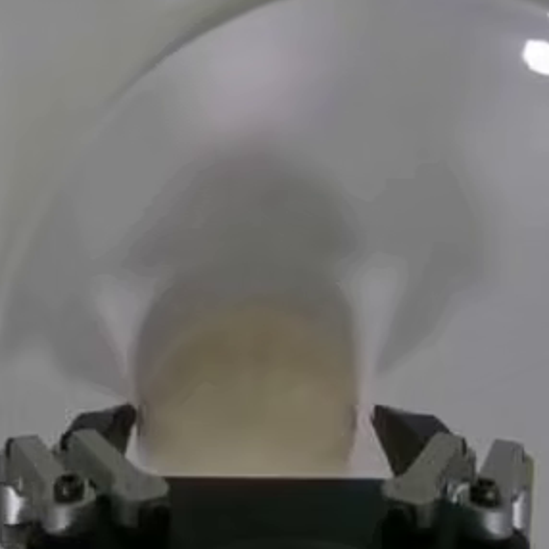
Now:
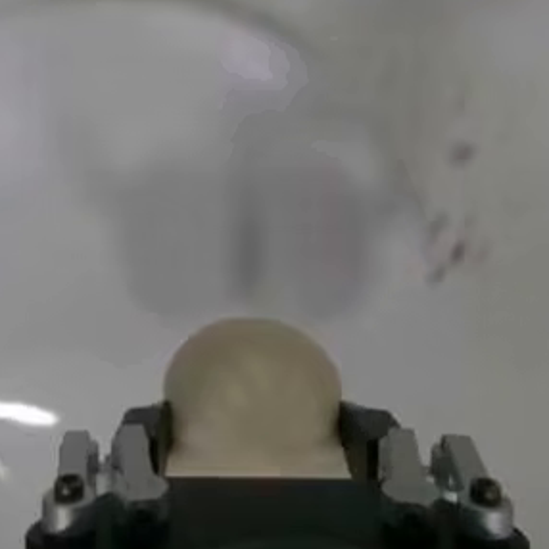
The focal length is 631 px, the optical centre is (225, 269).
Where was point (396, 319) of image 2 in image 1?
out of view
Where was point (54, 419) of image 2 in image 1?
hidden
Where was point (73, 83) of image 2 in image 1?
[326, 104]
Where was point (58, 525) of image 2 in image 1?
on the gripper
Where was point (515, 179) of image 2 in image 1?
out of view
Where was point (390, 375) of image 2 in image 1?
out of view
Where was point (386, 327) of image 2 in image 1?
out of view
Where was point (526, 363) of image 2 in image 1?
out of view
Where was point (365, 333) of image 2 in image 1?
out of view
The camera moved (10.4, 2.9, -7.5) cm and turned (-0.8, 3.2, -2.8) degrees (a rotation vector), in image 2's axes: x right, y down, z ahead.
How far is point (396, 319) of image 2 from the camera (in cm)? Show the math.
Same point in image 1: out of view, so can't triangulate
Estimated depth: about 34.6 cm
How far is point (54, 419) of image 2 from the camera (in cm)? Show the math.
Same point in image 1: hidden, so can't triangulate
Estimated depth: about 32.6 cm
